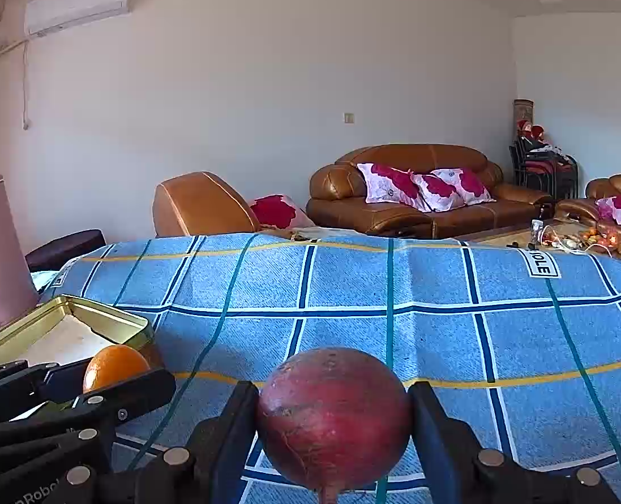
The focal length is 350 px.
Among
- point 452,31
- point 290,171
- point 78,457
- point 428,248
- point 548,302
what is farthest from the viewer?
point 452,31

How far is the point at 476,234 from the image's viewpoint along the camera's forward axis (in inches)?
89.68

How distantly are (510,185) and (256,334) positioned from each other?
343.6cm

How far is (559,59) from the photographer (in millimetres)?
2813

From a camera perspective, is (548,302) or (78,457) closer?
(78,457)

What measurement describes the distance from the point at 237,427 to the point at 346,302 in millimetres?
218

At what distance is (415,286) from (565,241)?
1.612m

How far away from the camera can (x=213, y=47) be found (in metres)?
2.159

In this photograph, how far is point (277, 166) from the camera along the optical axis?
8.578ft

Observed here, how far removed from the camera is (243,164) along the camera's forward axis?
250.4 centimetres

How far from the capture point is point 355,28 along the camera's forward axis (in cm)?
254.5

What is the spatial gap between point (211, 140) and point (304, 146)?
73.2 cm

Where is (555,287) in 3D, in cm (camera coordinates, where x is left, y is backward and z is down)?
(-22.4, -26.1, 2.6)

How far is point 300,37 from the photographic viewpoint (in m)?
2.393

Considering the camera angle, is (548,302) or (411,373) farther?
(548,302)

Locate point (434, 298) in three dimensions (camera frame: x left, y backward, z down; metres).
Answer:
(-0.106, -0.283, 0.038)

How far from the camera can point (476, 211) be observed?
2.370 meters

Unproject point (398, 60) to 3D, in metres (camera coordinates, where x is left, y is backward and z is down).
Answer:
(-0.770, -2.789, -1.792)

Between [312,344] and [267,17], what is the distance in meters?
2.769

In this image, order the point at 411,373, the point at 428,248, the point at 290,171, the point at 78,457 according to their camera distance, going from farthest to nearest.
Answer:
the point at 290,171 → the point at 428,248 → the point at 411,373 → the point at 78,457

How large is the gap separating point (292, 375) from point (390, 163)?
2773mm

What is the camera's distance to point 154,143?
2192 millimetres

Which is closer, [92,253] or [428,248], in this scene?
[428,248]
